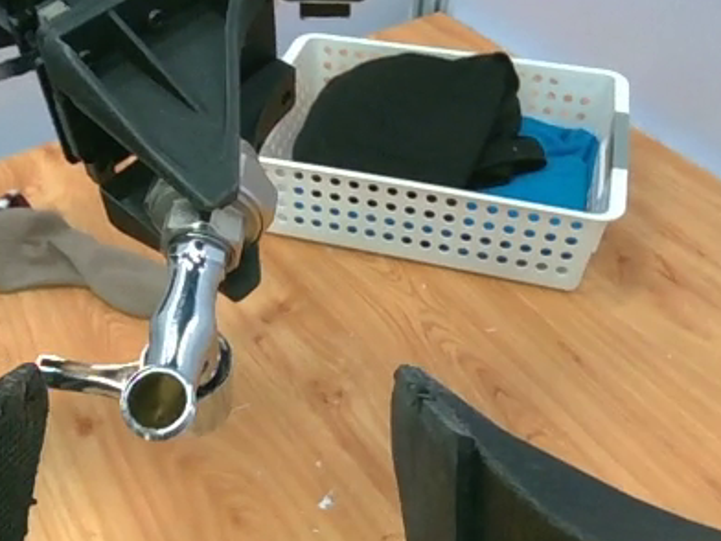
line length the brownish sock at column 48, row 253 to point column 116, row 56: 41.4 centimeters.
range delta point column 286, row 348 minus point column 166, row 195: 33.8 centimeters.
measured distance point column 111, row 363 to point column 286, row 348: 13.0 centimeters.
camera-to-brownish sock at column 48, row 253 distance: 62.4 centimeters.
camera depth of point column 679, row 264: 67.1 centimeters.
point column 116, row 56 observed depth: 25.4 centimeters.
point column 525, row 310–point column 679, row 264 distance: 14.2 centimeters.
